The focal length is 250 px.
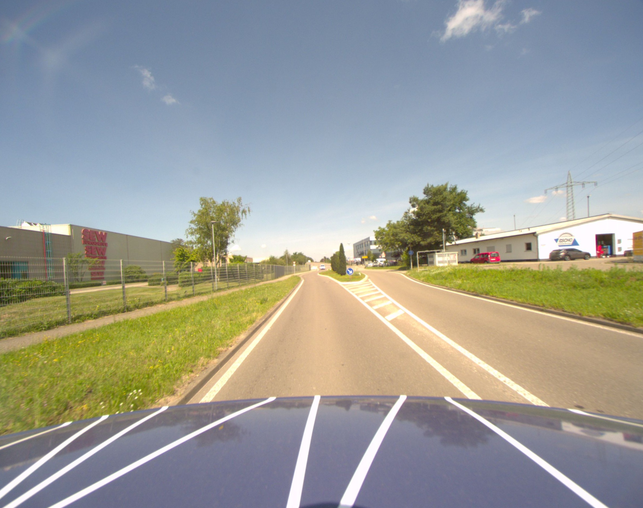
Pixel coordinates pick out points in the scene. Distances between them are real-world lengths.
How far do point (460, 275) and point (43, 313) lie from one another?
1871cm

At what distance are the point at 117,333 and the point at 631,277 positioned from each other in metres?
14.1

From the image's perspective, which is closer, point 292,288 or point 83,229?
point 292,288

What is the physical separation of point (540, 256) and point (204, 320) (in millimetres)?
43967

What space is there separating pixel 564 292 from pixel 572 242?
129ft

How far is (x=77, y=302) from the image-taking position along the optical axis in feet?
31.7

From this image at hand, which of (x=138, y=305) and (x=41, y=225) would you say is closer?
(x=138, y=305)

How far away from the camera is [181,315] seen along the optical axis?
8.54 m

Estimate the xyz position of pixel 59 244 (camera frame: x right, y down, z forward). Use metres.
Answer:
(-47.38, -1.73, 45.24)

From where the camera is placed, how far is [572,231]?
36.1 metres

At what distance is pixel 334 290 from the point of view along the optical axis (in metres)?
16.0

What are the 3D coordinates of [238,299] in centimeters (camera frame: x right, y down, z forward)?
(-427, 234, 1284)

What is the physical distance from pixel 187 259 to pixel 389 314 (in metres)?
35.6

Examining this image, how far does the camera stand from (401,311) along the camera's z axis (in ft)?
27.6

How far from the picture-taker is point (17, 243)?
3853 centimetres

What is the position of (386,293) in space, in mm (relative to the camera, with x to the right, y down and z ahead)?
(3370, 2087, 13240)

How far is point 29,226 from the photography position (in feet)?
156

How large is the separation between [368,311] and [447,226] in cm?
3141

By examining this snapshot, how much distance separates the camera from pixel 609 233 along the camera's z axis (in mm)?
37011

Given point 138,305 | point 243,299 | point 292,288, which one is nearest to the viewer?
point 138,305

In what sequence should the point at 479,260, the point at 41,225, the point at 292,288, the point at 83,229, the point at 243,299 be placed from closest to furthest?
the point at 243,299
the point at 292,288
the point at 479,260
the point at 41,225
the point at 83,229

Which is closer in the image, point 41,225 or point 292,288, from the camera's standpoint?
point 292,288

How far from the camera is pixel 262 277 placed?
29.4m
